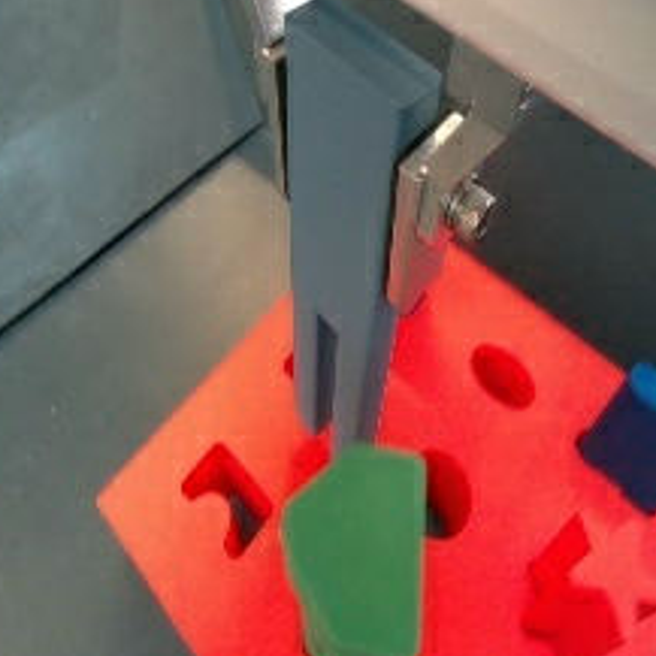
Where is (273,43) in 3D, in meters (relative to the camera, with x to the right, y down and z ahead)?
(-0.014, -0.057, 0.125)

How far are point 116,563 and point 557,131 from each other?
0.325 m

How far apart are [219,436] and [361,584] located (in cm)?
14.5

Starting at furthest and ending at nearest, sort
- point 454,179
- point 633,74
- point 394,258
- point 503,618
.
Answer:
point 503,618, point 394,258, point 454,179, point 633,74

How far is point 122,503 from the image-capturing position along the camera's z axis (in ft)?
0.749

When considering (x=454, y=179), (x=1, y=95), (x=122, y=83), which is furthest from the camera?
(x=122, y=83)

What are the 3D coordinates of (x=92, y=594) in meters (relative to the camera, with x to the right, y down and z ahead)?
(-0.127, 0.108, 0.256)

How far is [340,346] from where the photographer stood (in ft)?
0.540

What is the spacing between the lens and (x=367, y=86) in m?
0.104

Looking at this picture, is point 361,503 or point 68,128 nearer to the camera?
point 361,503

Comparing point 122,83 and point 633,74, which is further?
point 122,83

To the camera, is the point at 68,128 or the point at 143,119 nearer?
the point at 68,128

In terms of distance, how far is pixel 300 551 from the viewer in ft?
0.393

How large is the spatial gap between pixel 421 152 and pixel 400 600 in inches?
3.14

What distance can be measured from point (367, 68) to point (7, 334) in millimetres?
331

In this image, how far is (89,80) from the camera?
0.367m

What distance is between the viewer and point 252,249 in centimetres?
37.7

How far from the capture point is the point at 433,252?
12.8 centimetres

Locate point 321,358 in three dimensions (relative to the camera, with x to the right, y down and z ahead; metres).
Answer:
(-0.002, 0.009, 0.187)

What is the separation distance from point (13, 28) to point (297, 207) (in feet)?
1.065

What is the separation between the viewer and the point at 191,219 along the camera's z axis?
0.391m

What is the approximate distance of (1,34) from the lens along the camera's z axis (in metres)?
0.337
